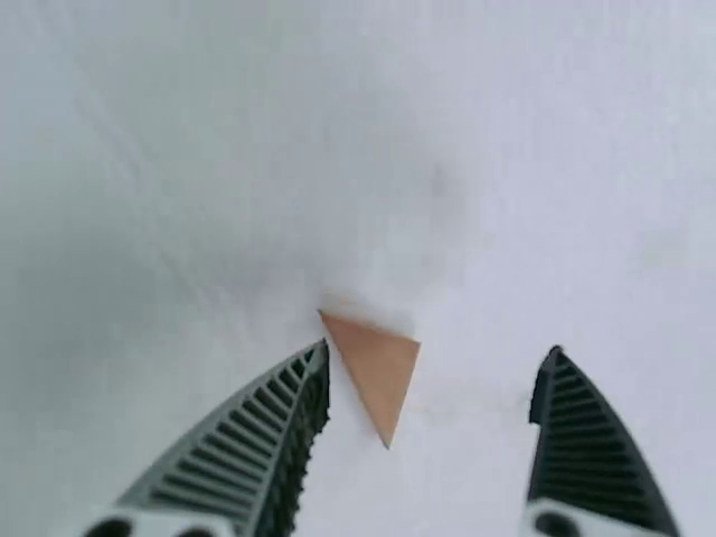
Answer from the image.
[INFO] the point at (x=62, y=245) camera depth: 15.1 cm
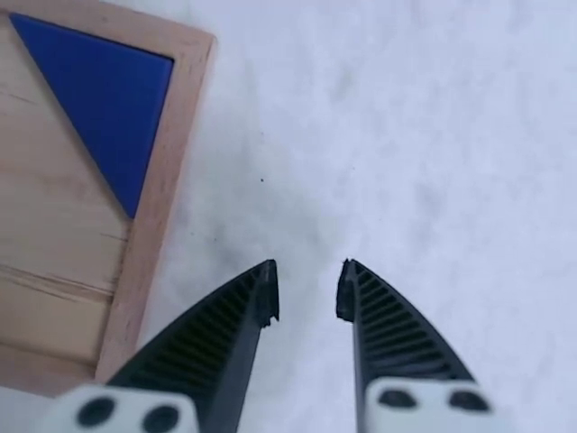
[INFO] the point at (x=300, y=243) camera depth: 13.4 cm
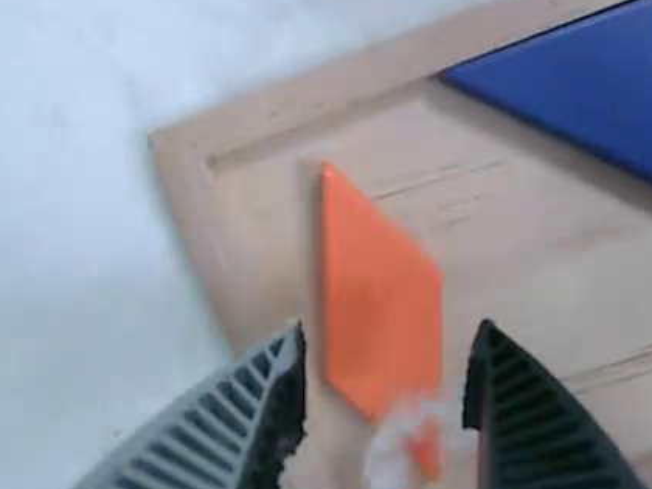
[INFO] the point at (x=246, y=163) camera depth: 14.6 cm
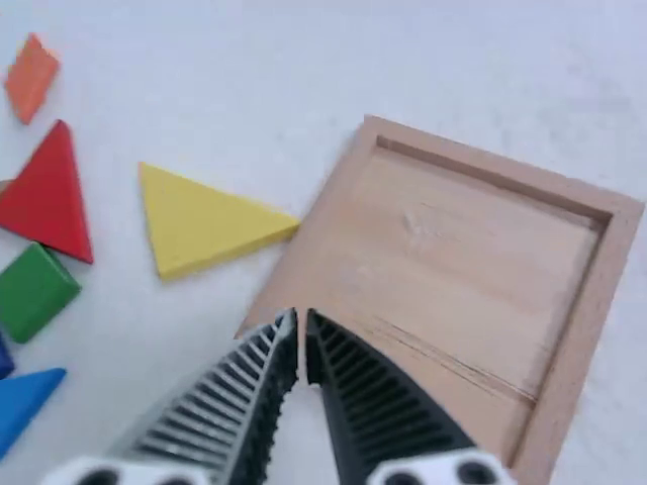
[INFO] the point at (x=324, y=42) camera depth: 22.4 cm
